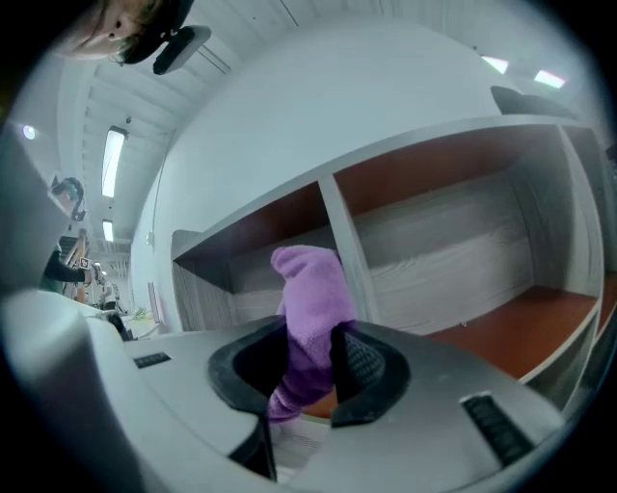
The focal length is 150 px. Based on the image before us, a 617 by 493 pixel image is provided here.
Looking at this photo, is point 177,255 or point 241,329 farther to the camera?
point 177,255

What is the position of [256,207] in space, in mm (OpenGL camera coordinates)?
(-47, 33, -125)

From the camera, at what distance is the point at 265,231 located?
193 millimetres

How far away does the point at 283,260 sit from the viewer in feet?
0.349

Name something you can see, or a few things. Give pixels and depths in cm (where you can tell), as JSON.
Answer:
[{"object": "orange floor", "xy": [521, 323]}, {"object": "cloth", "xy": [310, 290], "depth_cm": 8.9}, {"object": "divider", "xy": [347, 251], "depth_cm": 9.3}]

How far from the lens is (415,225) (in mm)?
183

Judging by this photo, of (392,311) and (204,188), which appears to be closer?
(392,311)

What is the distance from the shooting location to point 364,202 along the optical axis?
0.174m

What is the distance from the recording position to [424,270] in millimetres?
175

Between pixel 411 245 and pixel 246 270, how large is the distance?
1.043 ft

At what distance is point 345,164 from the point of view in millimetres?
93

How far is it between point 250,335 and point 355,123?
1.134 feet

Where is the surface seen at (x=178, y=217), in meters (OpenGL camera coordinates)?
(-0.599, 0.125, -0.530)

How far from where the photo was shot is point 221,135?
0.430 metres

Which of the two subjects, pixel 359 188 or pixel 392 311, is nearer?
pixel 359 188

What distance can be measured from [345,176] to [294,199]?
0.047m

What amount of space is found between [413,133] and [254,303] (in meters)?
0.357

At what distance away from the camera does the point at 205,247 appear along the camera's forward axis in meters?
0.194
